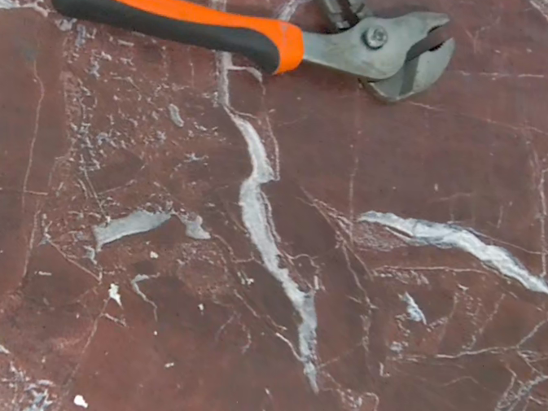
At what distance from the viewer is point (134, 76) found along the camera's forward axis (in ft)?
0.76

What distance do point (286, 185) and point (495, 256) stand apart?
0.362ft

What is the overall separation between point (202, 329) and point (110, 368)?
41 mm

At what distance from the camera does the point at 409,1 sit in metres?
0.30

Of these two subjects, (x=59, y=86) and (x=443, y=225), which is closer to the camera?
(x=59, y=86)

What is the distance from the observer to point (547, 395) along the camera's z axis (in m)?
0.30

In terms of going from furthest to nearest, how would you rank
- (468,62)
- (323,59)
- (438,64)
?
(468,62), (438,64), (323,59)

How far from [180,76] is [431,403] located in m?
0.17

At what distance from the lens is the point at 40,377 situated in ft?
0.65

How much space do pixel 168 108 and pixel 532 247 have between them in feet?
0.62

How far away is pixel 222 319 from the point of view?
23.4 cm

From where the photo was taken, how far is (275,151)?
25.6 centimetres

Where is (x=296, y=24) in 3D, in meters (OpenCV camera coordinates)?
(0.008, -0.080, 0.271)

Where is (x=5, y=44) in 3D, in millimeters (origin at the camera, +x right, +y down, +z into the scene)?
(-110, -63, 206)

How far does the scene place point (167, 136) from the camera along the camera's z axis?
0.23 metres

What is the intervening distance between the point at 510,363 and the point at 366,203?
0.10m

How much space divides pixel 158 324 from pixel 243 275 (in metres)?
0.04

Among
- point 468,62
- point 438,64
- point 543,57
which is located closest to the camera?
point 438,64

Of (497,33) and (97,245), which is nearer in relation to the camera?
(97,245)

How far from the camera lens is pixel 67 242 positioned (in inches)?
8.17

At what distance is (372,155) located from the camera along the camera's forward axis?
0.28 m

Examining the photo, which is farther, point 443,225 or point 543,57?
point 543,57

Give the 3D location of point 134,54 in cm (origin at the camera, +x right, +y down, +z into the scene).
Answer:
(-6.1, -6.2, 23.2)
